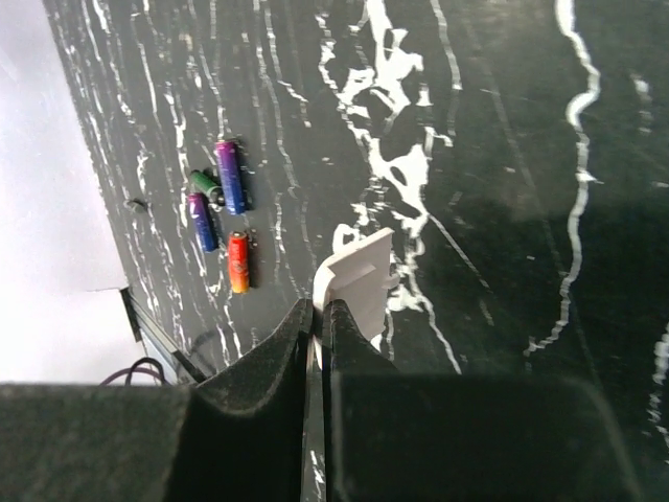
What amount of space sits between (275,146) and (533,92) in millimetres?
136

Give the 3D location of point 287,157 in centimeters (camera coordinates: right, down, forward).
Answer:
(-2.2, -4.5, 21.7)

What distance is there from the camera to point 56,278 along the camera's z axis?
667mm

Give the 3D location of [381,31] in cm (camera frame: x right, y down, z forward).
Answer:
(1.5, -7.1, 14.8)

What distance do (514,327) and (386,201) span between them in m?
0.064

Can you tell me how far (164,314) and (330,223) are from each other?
413mm

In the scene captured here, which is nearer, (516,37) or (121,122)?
(516,37)

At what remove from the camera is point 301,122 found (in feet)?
0.654

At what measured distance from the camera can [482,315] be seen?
5.86 inches

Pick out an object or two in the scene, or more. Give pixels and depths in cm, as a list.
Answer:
- thin white plate (359, 278): 14.3 cm

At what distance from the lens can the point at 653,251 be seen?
0.334ft

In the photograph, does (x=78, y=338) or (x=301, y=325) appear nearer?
(x=301, y=325)

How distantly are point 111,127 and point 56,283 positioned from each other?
31.0 centimetres

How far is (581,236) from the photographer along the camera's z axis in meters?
0.114

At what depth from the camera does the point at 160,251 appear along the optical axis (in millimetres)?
476

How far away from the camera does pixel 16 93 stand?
23.18 inches

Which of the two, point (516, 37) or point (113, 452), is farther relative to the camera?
point (516, 37)

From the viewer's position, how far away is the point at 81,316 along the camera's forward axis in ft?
2.291
